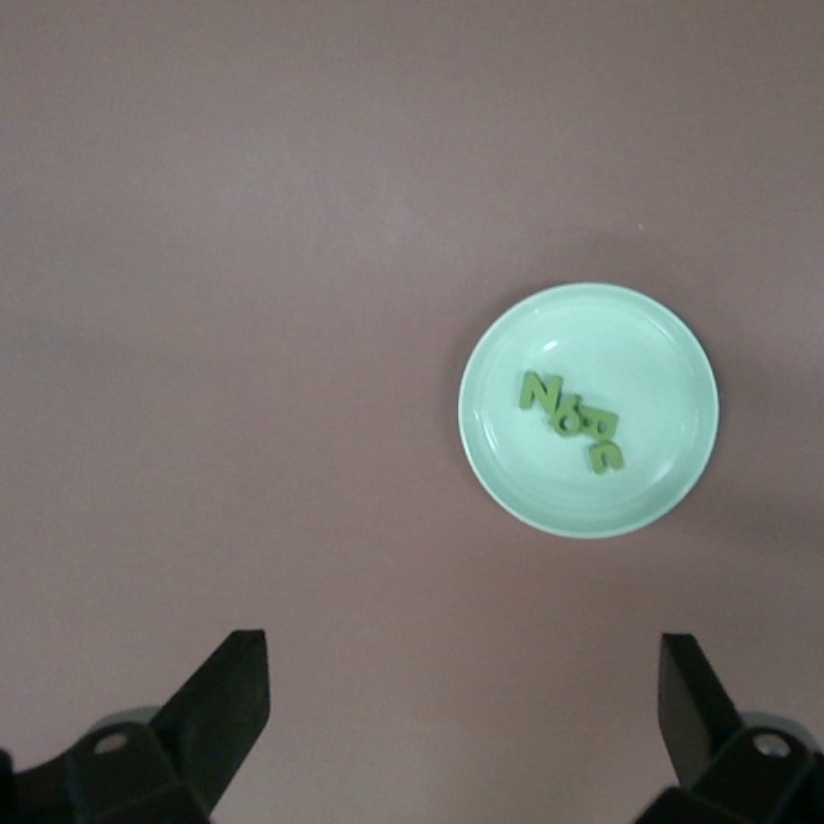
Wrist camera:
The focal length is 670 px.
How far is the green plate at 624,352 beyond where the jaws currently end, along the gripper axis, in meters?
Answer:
0.367
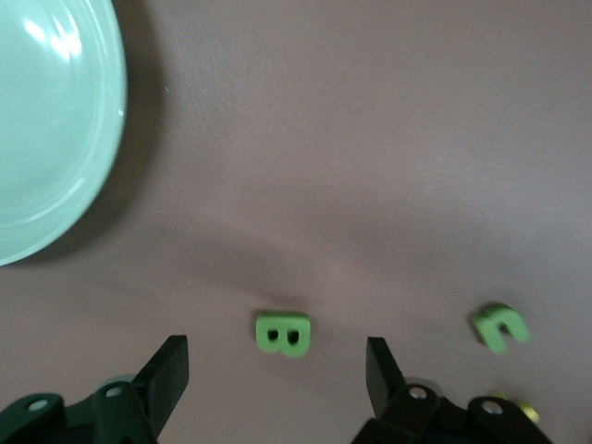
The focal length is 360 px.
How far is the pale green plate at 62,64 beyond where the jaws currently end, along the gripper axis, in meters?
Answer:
0.027
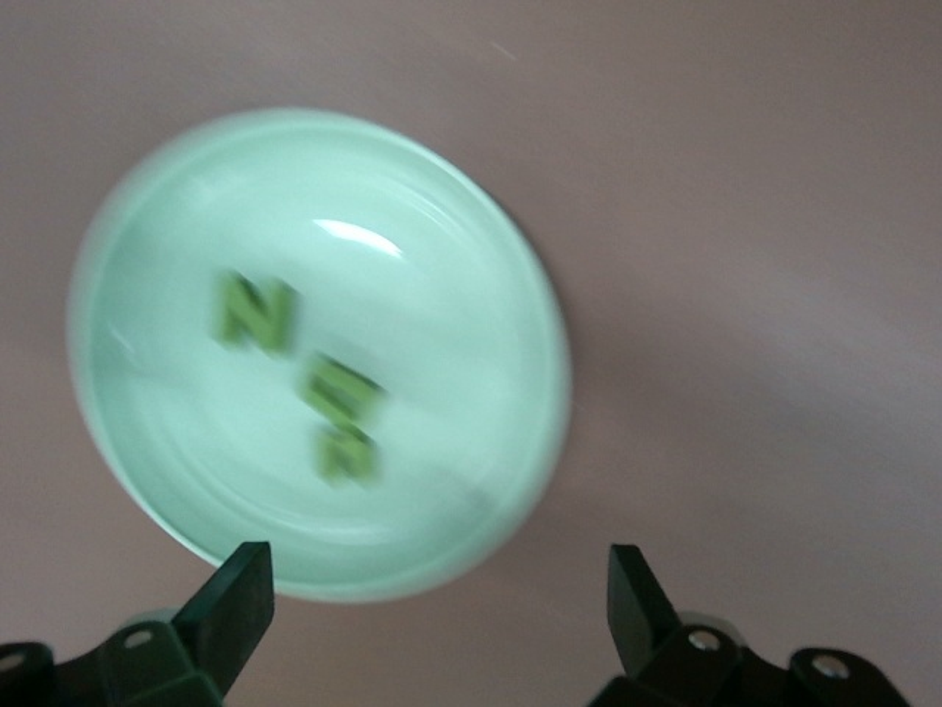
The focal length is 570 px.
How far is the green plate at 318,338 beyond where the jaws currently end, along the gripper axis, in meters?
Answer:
0.087
